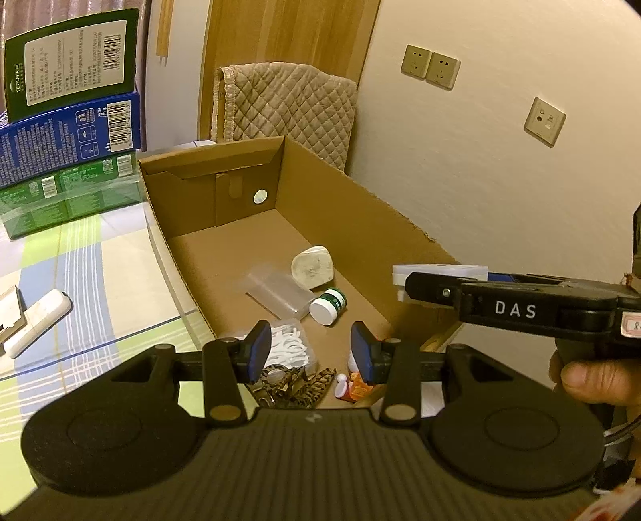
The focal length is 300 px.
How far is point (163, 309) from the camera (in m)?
0.306
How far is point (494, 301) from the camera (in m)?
0.117
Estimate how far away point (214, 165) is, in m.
0.357
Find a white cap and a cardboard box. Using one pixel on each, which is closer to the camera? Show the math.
White cap: pixel (323, 311), depth ≈ 32.0 cm
Cardboard box: pixel (214, 229), depth ≈ 41.8 cm
Comparison: 32.0 < 41.8
Closer: white cap
